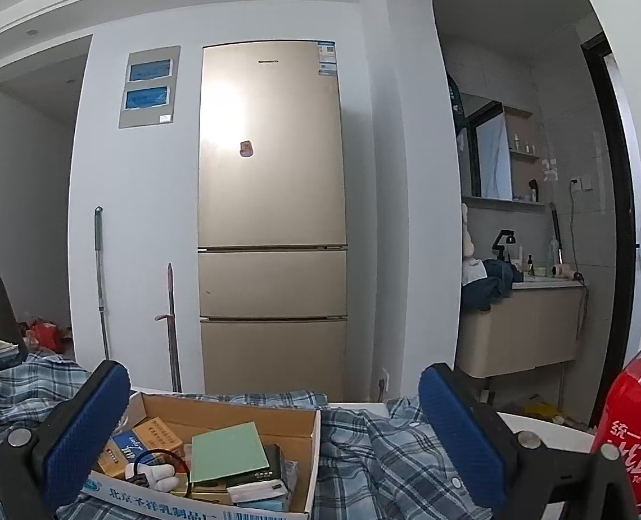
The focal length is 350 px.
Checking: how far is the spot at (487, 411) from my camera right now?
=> ~8 centimeters
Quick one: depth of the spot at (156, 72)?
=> ~157 centimeters
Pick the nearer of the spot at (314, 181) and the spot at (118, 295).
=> The spot at (314, 181)
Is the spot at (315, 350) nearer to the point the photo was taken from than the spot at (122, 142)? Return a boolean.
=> True
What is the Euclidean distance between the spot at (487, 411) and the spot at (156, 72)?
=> ~208 centimeters
